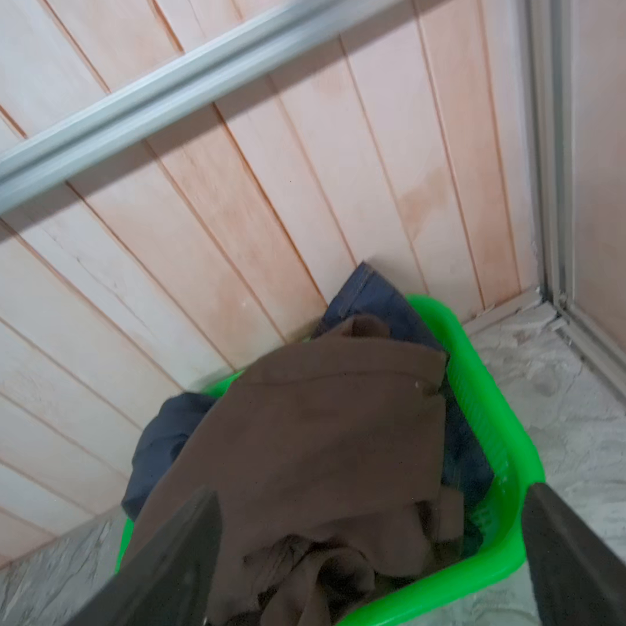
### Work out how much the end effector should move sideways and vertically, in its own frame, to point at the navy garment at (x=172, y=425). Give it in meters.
0.185 meters left / 0.195 meters down

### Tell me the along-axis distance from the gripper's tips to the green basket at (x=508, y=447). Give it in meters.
0.144 meters

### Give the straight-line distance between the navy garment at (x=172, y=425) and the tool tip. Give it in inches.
13.7 inches

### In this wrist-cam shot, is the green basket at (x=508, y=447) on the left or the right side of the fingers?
Right

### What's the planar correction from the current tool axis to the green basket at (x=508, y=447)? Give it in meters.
0.106 meters right / 0.142 meters down

